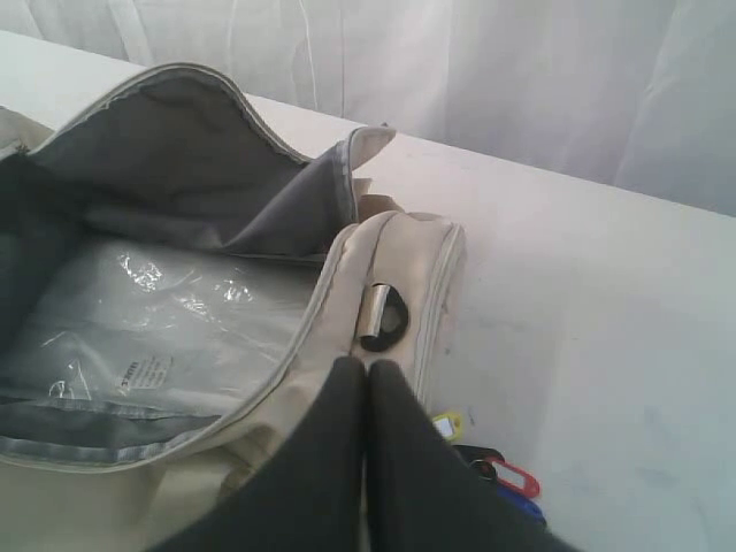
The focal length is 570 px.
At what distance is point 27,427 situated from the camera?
33.5cm

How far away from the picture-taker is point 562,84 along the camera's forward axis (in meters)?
0.700

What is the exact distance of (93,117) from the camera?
446 millimetres

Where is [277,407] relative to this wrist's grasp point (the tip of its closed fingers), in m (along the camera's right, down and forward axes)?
(-0.048, 0.054, 0.191)

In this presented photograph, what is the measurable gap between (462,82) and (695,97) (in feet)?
0.888

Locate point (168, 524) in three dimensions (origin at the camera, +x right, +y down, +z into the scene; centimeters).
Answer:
(-11.8, 16.3, 34.0)

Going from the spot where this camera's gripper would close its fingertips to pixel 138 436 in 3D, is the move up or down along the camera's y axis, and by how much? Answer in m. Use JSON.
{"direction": "down", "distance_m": 0.078}

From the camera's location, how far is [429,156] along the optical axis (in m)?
0.725

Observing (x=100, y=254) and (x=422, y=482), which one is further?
(x=100, y=254)

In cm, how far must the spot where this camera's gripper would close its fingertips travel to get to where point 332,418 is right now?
3.1

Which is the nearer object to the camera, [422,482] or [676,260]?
[422,482]

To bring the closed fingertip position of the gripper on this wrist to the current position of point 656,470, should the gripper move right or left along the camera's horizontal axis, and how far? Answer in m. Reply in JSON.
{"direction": "right", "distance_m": 0.228}

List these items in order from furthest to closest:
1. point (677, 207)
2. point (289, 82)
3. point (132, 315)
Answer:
point (289, 82) → point (677, 207) → point (132, 315)

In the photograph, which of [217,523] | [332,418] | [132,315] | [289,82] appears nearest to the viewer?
[217,523]

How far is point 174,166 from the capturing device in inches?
20.46

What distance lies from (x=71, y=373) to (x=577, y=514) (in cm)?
39.2

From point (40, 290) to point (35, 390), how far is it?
0.094m

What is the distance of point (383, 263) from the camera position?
0.401m

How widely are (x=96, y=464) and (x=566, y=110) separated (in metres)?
0.642

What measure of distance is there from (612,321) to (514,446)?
0.167 meters

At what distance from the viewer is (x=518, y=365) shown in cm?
51.5

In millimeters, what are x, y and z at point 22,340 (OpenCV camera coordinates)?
(-260, 68, 433)

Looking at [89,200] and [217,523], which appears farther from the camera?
[89,200]

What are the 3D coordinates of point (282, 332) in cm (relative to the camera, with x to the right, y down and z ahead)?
(-6.8, 6.6, 46.0)

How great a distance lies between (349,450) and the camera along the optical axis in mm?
82

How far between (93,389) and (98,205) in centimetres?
17.0

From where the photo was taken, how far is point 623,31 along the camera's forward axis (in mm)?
629
